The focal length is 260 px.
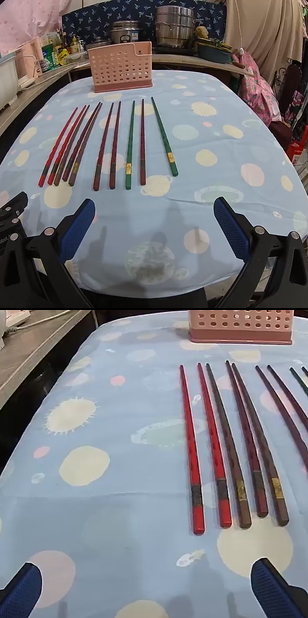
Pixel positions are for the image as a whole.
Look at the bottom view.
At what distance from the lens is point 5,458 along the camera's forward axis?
556 mm

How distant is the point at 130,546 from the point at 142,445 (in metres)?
0.10

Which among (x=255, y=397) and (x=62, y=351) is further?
(x=62, y=351)

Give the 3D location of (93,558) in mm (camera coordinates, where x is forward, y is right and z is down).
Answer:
(168, -42, 66)

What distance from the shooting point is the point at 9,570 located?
16.5 cm

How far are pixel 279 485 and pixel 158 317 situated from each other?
0.50 meters

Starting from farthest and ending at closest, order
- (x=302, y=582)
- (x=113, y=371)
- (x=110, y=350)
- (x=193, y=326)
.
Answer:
(x=110, y=350), (x=193, y=326), (x=113, y=371), (x=302, y=582)

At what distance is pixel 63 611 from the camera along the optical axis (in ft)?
0.46

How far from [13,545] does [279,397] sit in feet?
1.01

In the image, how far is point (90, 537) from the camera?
0.590 feet

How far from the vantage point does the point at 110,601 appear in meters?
0.14

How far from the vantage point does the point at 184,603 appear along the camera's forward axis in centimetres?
14.0

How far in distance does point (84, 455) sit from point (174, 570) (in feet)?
0.46

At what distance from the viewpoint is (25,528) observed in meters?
0.19

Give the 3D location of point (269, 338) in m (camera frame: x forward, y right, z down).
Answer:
(0.373, 0.200, -0.221)

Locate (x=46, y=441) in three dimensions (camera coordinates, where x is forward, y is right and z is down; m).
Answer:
(0.262, -0.116, -0.026)

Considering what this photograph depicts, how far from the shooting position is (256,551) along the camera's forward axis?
15.8 centimetres

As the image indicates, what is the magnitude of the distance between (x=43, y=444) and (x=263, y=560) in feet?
0.79

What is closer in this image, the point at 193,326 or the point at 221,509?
the point at 221,509

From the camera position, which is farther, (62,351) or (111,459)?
(62,351)

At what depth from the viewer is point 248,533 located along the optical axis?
0.17m

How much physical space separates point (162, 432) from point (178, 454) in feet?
0.11

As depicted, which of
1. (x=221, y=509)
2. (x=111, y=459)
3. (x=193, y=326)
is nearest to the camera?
(x=221, y=509)
